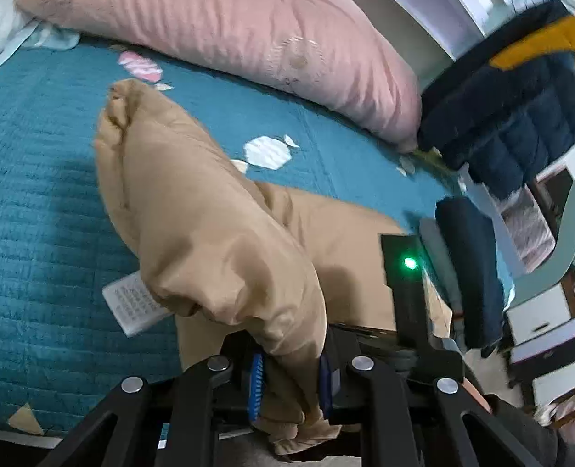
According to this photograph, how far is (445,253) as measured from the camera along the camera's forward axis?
503 mm

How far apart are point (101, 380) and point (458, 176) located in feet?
4.359

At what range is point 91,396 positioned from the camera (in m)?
0.148

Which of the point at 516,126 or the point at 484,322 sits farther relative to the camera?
the point at 516,126

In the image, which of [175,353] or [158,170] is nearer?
[158,170]

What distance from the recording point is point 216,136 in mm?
379

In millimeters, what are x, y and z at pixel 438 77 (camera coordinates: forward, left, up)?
(617, -419, 438)

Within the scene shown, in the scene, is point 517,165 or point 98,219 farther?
point 517,165

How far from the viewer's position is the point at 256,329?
0.078 m

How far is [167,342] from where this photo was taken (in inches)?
8.18

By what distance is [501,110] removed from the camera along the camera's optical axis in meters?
0.461

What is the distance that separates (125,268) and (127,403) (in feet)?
0.642

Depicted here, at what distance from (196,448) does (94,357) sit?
186mm

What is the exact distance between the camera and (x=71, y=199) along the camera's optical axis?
21.6 cm

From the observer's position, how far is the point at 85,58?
0.304 m

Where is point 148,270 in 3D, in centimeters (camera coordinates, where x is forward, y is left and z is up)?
(7.5, 4.1, -1.1)

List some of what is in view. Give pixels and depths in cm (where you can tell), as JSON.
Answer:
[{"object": "long pink pillow", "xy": [221, 30], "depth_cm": 37.2}, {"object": "white care label", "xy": [131, 306]}, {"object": "tan garment", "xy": [216, 237], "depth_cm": 7.4}]

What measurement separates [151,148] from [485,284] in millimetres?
563
